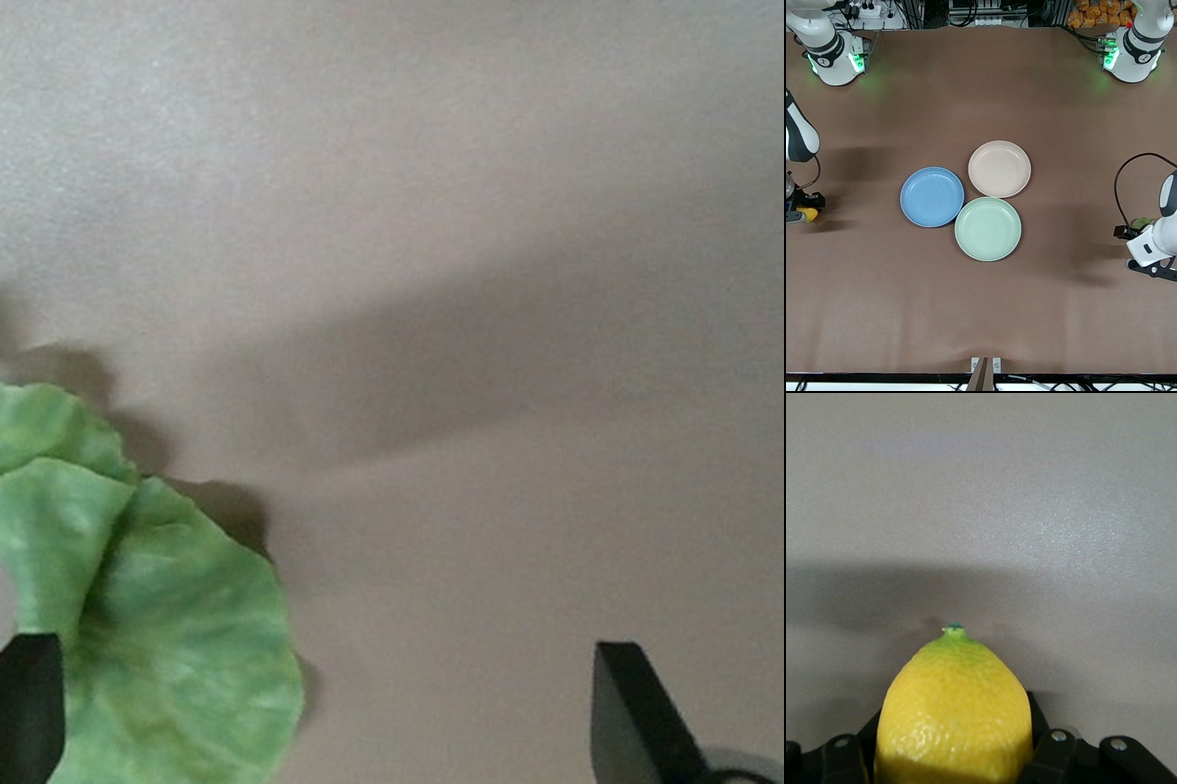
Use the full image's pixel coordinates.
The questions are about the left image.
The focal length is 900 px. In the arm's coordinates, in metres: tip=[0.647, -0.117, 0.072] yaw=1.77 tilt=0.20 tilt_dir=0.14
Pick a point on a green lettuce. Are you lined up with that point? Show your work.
Green lettuce: at (114, 590)
Going straight down, the gripper lands at: (350, 501)
Gap right in the picture ≈ -0.054 m
Gap up in the picture ≈ -0.005 m
Picture right, in the arm's axes = (cos(yaw), sin(yaw)) = (cos(1.77), sin(1.77)) = (-0.198, 0.980)
Picture up, in the arm's axes = (-sin(yaw), cos(yaw)) = (-0.980, -0.198)
Move = gap right · picture right + gap up · picture up = -0.054 · (-0.198, 0.980) + (-0.005) · (-0.980, -0.198) = (0.016, -0.052) m
New position = tip + move = (0.647, -0.117) + (0.016, -0.052) = (0.663, -0.169) m
Length of the move = √(0.016² + (-0.052)²) = 0.054 m
Lined up (within 0.02 m)? 0.054 ≥ 0.02, so no
